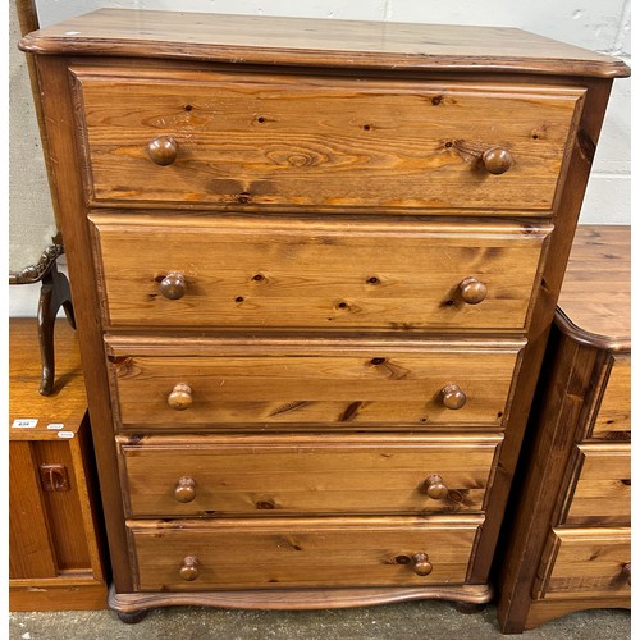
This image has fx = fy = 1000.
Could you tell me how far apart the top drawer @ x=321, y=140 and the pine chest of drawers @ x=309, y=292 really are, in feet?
0.9
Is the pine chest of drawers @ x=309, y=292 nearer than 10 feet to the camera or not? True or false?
true
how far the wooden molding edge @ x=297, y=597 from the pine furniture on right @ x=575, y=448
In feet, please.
2.2
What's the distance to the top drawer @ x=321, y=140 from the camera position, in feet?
5.3
